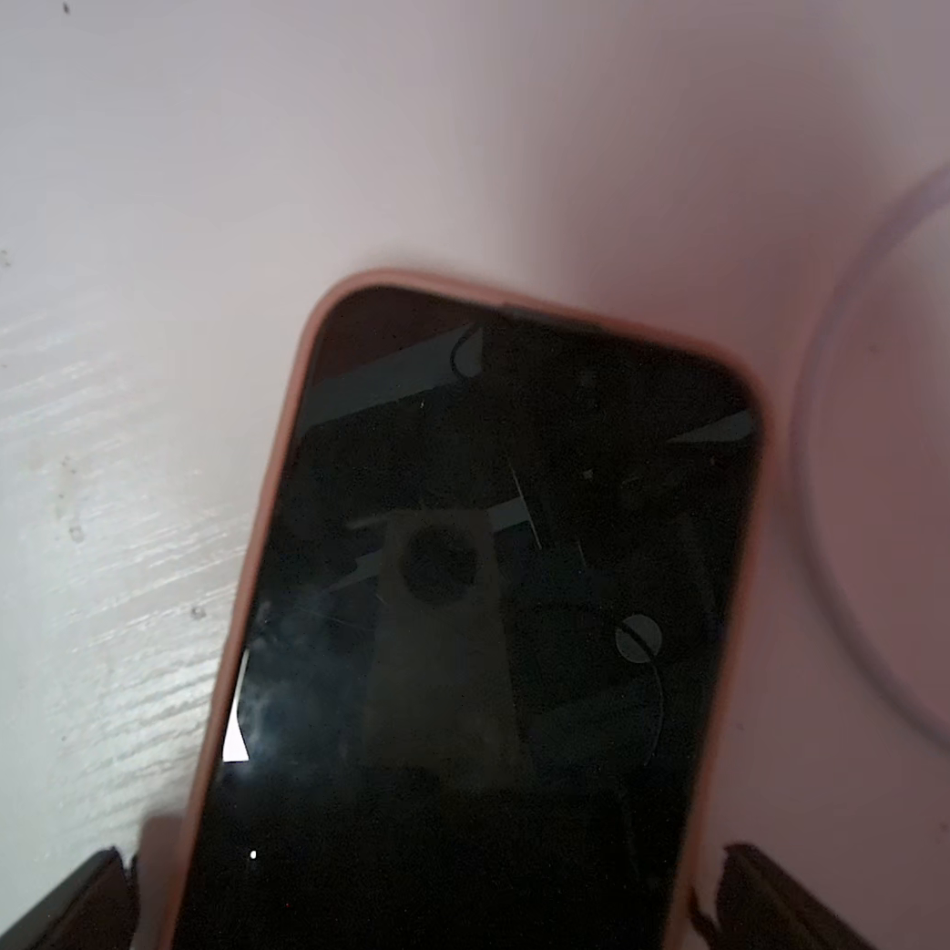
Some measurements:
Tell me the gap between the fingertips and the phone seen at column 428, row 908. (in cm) The phone sits 0.6 cm from the gripper's fingertips.
